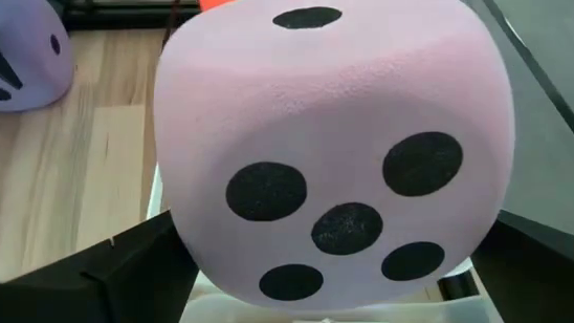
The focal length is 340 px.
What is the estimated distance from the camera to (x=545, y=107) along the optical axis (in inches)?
62.70

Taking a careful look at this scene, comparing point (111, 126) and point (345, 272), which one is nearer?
point (345, 272)

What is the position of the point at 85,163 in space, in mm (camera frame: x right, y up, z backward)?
(-171, -1, -298)

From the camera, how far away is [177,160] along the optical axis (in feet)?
0.22

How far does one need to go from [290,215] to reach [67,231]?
0.871 feet

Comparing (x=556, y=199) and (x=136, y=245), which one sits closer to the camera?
(x=136, y=245)

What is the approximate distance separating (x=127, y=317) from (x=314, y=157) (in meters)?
0.05

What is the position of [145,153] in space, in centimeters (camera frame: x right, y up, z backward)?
(-12.4, 0.7, -30.7)

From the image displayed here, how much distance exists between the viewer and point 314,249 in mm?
75

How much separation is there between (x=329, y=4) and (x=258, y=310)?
231 millimetres

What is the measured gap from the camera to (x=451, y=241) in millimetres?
79

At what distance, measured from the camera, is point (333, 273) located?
0.08 m

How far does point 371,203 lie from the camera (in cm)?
6.9

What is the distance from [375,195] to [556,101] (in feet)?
6.73

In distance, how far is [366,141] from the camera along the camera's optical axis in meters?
0.06

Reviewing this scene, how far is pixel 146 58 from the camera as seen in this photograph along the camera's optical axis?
0.36m

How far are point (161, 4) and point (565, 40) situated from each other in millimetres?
2301

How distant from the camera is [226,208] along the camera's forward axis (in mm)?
68

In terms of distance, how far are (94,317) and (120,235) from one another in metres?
0.02

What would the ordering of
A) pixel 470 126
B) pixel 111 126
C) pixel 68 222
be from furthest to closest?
pixel 111 126
pixel 68 222
pixel 470 126

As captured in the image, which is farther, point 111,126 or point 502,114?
point 111,126

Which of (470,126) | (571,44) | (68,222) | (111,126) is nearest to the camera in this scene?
(470,126)

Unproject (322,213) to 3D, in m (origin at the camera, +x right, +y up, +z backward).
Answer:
(0.007, -0.011, -0.070)
